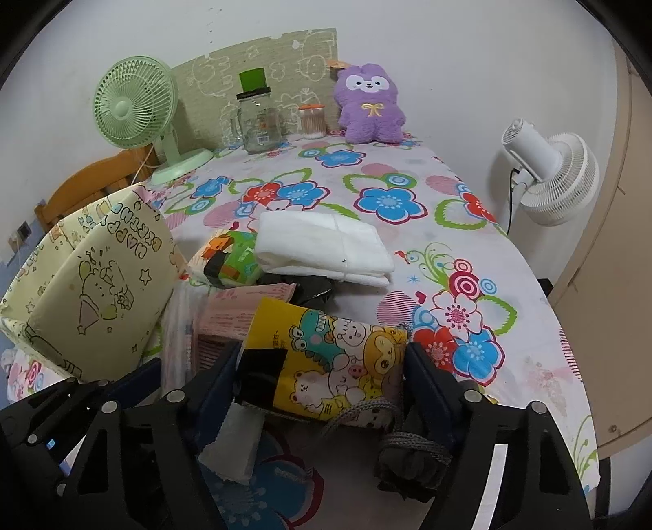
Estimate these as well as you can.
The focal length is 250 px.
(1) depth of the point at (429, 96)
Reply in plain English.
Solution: The depth of the point at (429, 96) is 46.2 centimeters.
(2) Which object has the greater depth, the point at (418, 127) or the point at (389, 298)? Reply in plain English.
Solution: Seen from the camera, of the point at (418, 127) and the point at (389, 298) the further one is the point at (418, 127).
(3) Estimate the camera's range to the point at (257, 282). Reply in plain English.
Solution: Seen from the camera, the point at (257, 282) lies at a depth of 17.2 centimeters.
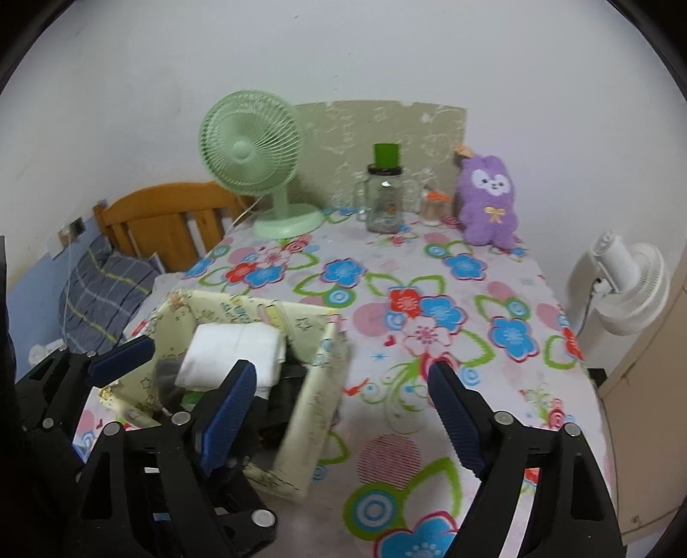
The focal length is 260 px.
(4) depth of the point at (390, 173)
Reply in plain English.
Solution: The depth of the point at (390, 173) is 45.9 centimeters.
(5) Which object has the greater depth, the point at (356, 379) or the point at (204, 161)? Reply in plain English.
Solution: Seen from the camera, of the point at (356, 379) and the point at (204, 161) the further one is the point at (204, 161).
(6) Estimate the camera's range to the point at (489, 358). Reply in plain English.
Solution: Seen from the camera, the point at (489, 358) lies at a depth of 28.2 centimeters.
